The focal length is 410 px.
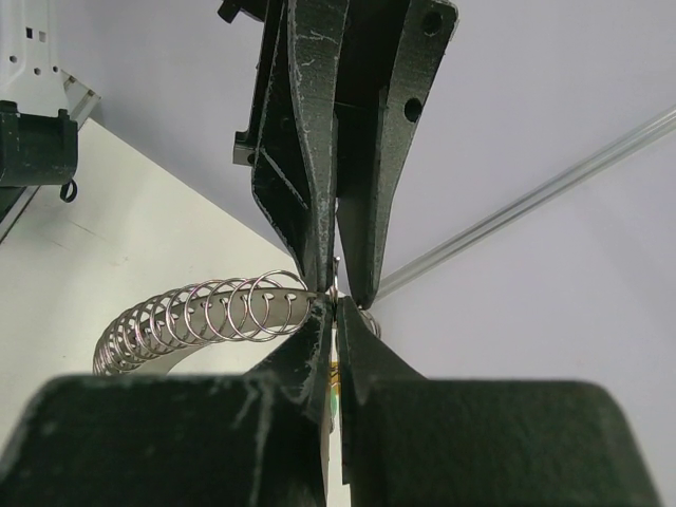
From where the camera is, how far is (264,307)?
0.483 feet

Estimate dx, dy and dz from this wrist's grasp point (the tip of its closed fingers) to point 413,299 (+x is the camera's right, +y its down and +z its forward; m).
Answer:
(0.179, 0.085, 0.837)

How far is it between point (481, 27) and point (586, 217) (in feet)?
1.37

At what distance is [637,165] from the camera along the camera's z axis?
0.79m

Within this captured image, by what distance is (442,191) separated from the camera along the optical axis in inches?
34.24

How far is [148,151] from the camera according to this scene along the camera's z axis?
741mm

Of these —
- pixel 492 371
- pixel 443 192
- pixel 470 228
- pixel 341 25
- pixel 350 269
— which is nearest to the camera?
pixel 341 25

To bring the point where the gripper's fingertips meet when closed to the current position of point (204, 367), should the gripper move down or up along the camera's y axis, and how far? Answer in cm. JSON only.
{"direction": "down", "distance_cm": 13.2}

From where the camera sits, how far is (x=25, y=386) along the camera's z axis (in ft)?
1.25

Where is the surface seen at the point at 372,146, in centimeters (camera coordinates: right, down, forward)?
(1.3, -4.5, 16.7)

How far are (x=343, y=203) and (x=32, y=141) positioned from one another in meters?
0.33

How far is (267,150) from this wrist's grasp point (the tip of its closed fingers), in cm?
8.0

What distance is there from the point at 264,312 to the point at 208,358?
0.46 m

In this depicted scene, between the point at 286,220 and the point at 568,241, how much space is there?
780mm

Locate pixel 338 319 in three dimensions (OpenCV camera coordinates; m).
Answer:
(0.000, 0.018, 0.120)

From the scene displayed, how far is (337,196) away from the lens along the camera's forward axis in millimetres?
202

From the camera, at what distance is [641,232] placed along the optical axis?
2.362ft

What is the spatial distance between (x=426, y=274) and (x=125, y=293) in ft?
2.24

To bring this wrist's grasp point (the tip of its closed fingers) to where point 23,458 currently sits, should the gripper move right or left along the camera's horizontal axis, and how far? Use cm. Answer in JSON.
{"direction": "left", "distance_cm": 2.2}

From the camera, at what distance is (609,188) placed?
0.80 m

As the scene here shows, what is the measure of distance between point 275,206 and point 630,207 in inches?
31.79

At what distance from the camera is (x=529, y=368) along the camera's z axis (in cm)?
73.2

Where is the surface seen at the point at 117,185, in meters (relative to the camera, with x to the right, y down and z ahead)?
(-0.326, -0.105, 0.600)

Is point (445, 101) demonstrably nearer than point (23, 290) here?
No

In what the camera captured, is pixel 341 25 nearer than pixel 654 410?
Yes

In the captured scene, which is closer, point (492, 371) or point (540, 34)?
point (540, 34)

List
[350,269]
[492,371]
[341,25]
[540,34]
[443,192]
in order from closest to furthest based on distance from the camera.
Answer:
1. [341,25]
2. [350,269]
3. [540,34]
4. [492,371]
5. [443,192]
